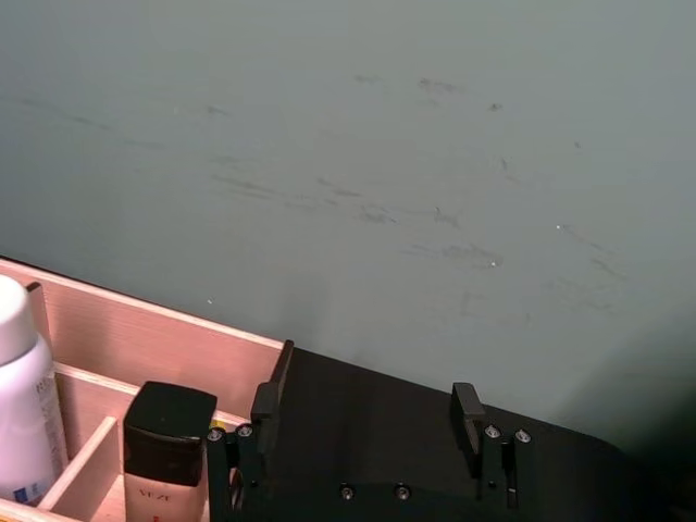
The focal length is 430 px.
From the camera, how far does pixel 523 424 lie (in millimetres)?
449

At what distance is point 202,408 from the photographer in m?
0.204

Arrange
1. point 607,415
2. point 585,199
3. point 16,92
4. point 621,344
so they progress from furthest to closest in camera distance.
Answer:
point 607,415, point 621,344, point 16,92, point 585,199

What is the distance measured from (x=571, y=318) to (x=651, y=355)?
0.095 meters

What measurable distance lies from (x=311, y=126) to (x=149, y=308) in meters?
0.194

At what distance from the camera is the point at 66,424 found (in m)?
0.251

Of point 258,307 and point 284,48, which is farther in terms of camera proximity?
point 258,307

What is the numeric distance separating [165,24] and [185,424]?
0.306 m

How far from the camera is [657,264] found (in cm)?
37.5

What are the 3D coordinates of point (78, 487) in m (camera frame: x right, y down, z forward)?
(-0.135, 0.115, 0.216)

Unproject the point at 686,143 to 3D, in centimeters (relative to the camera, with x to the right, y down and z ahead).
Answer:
(25.9, -9.0, 32.2)

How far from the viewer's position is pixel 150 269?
46.3 cm

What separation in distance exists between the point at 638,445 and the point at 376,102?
1.616ft

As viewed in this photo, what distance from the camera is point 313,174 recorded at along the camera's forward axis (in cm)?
38.2

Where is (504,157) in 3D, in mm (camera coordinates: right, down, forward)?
(130, -85, 348)

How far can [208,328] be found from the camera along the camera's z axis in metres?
0.268

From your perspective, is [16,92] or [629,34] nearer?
[629,34]

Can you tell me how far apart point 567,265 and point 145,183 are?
404 mm

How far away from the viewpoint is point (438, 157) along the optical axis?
357mm

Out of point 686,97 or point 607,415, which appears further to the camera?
point 607,415

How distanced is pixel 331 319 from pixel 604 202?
10.93 inches

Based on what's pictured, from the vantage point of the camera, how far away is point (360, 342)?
0.471 metres

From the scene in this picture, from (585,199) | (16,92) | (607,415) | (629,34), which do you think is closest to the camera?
(629,34)
